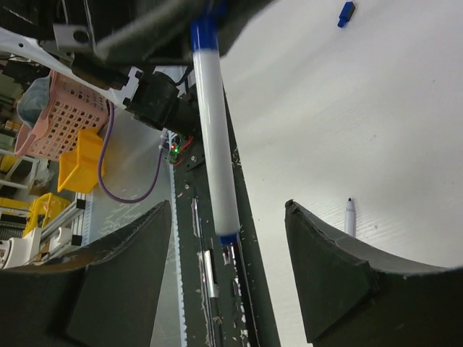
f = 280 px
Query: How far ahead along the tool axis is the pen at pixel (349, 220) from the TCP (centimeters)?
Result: 7.6 centimeters or so.
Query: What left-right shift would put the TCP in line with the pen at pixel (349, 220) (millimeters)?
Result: 134 millimeters to the right, approximately.
